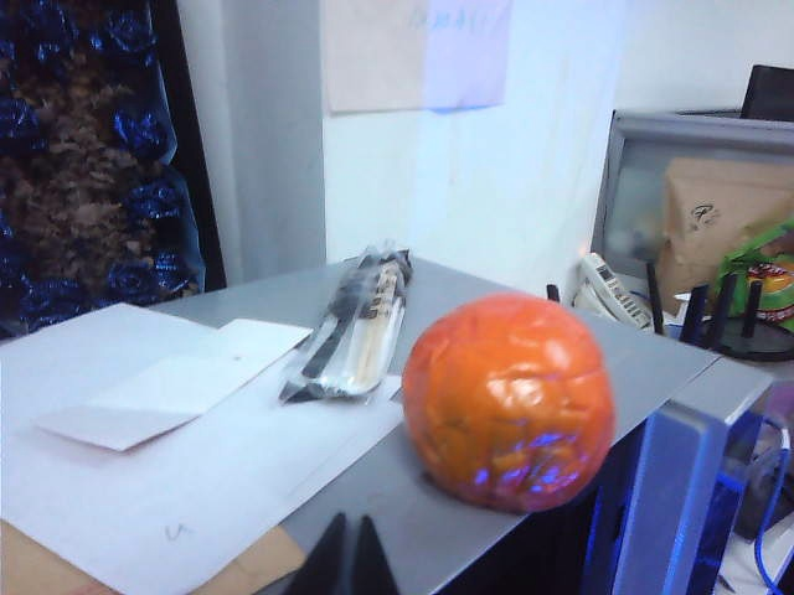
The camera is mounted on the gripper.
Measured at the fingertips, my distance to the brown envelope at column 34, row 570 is 137 mm.
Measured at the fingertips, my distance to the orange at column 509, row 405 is 88 mm.
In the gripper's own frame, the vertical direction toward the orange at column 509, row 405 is down.
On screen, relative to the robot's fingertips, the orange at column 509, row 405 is higher.
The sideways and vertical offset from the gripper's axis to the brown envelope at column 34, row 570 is 105 mm left and 76 mm down.
